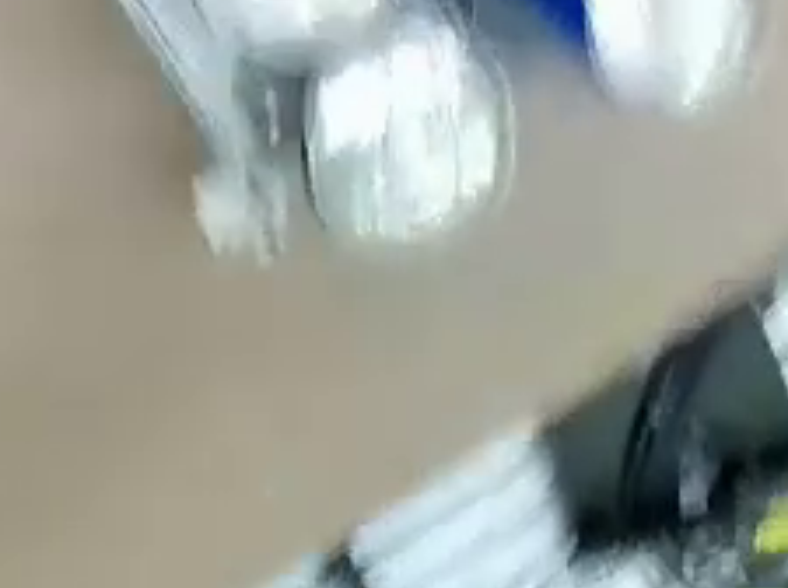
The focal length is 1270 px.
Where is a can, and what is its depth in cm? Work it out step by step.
Pixel: (408, 124)
Edges: (313, 203), (499, 77)
Apparent size = sqrt((499 - 313)**2 + (203 - 77)**2) = 225 px
True size ~ 5.4 cm
Distance from the camera = focal length * true size / apparent size = 1270 * 5.4 / 225 = 30.5 cm
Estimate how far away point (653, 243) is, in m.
0.46
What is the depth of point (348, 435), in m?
0.46
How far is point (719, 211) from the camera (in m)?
0.46
